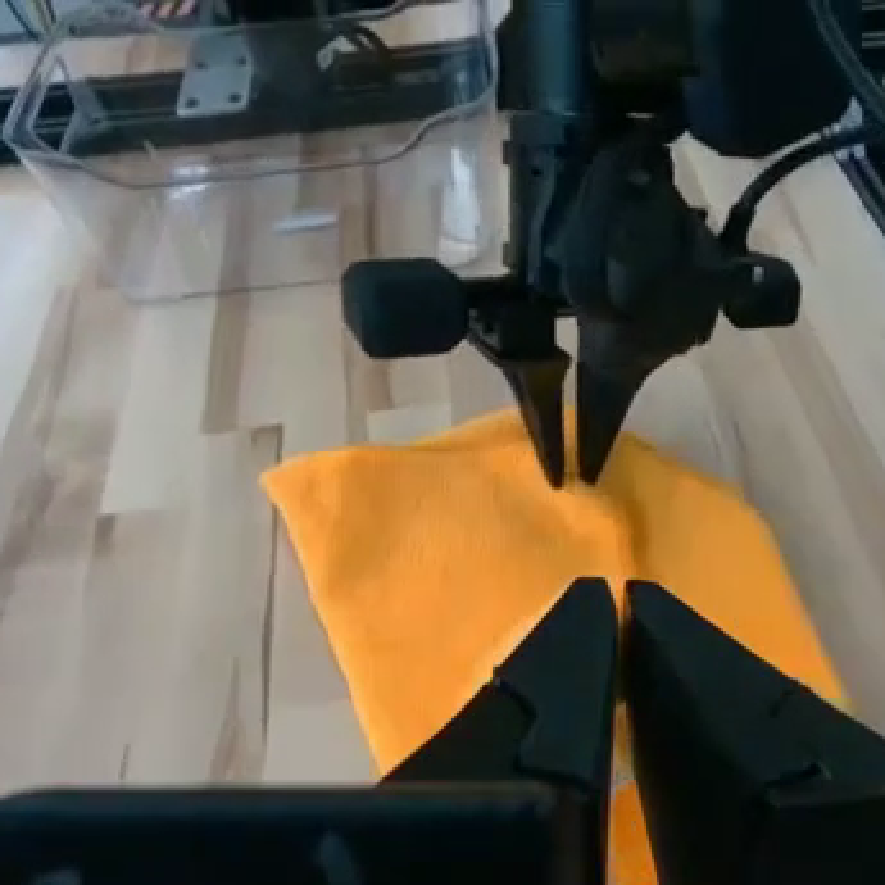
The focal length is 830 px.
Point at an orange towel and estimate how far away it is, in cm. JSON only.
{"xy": [445, 547], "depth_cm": 36.8}
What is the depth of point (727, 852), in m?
0.06
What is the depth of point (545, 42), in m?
0.29
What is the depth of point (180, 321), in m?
0.48
